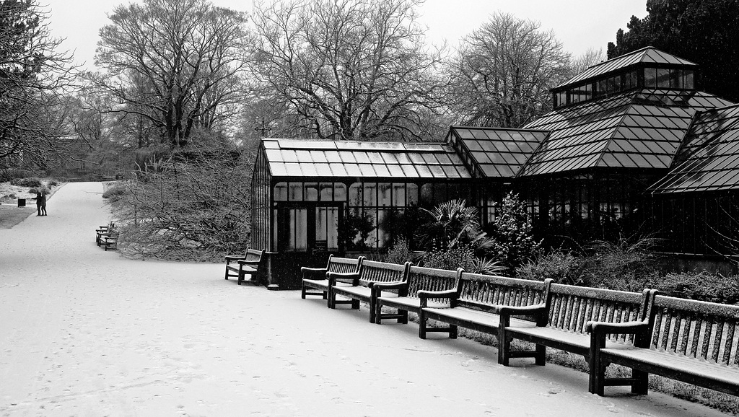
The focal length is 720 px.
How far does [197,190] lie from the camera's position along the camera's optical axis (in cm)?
2841

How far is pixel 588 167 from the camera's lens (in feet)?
57.3

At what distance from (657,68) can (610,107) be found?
7.20 feet

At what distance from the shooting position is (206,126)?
44344 mm

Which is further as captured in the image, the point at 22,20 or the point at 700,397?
the point at 22,20

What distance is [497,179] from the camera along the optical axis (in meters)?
20.5

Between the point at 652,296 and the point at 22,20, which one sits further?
the point at 22,20

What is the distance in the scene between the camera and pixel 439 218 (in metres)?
18.6

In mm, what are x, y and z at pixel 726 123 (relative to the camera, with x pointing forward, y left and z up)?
(18406, -9132, 2170)

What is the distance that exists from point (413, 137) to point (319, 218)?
16.1 meters

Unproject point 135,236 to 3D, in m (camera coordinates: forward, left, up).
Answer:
(28.33, 9.22, -1.12)

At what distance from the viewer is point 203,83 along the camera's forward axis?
4278 cm

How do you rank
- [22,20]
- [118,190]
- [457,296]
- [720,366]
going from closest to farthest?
1. [720,366]
2. [457,296]
3. [22,20]
4. [118,190]

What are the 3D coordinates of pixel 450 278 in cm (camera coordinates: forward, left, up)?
(1062, -120, -103)

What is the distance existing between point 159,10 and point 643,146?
29.6 m

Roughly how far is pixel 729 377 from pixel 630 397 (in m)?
1.24

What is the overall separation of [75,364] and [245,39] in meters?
34.4

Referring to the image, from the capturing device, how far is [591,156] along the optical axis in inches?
711

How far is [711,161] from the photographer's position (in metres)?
16.8

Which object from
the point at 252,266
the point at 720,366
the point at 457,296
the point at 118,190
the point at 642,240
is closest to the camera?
the point at 720,366

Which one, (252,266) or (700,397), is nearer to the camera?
(700,397)

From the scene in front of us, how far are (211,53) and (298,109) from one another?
38.6 ft

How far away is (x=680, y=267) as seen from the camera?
1630cm
